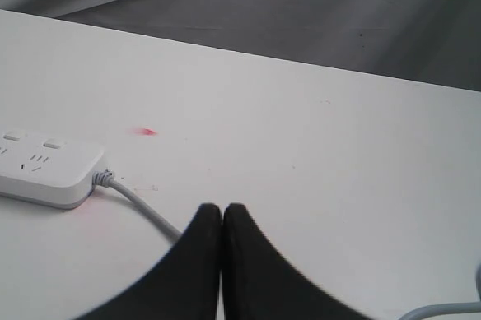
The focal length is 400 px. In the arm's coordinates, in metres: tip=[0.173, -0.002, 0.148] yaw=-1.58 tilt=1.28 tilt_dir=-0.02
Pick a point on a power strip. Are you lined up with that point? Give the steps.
Power strip: at (35, 167)
Spot straight below the gripper: below the image
Gap right in the image ≈ -0.155 m
Gap up in the image ≈ 0.201 m
Image right, in the arm's axes = (cos(yaw), sin(yaw)) = (cos(-1.58), sin(-1.58)) = (-0.009, -1.000)
Image up, in the arm's axes = (-sin(yaw), cos(yaw)) = (1.000, -0.009)
Move = gap right × image right + gap up × image up = -0.155 × (-0.009, -1.000) + 0.201 × (1.000, -0.009) = (0.202, 0.153) m
Goal = tip + move = (0.173, -0.002) + (0.202, 0.153) = (0.375, 0.151) m
Length of the move = √(0.202² + 0.153²) = 0.253 m
Lined up (within 0.02 m)? 0.253 ≥ 0.02, so no
